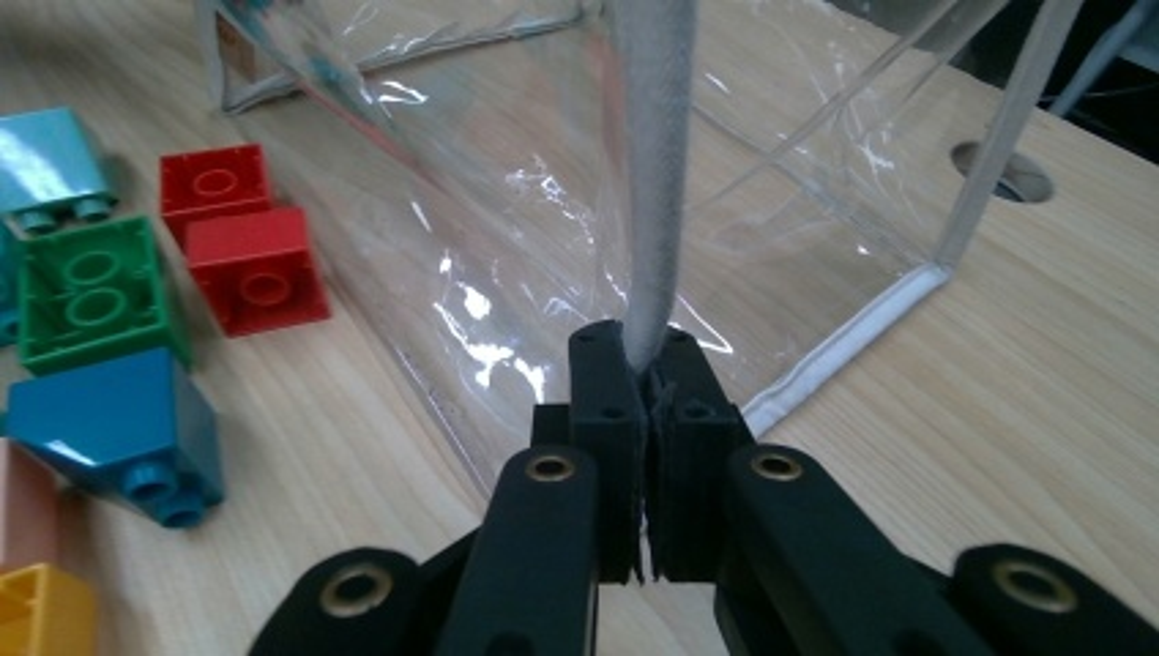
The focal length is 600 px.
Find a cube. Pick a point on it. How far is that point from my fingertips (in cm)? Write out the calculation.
Where the fingertips would meet: at (625, 362), depth ≈ 11.2 cm
Cube: at (252, 252), depth ≈ 16.8 cm
Ahead = object depth - fingertip depth = 16.8 - 11.2 = 5.6 cm
Right of the fingertips ≈ -10.1 cm
Down from the fingertips ≈ -2.8 cm
Distance = √(ahead² + right² + down²) = √(5.6² + (-10.1)² + (-2.8)²) = 11.9 cm
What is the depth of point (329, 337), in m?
0.190
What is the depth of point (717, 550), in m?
0.079
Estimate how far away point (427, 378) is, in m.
0.184
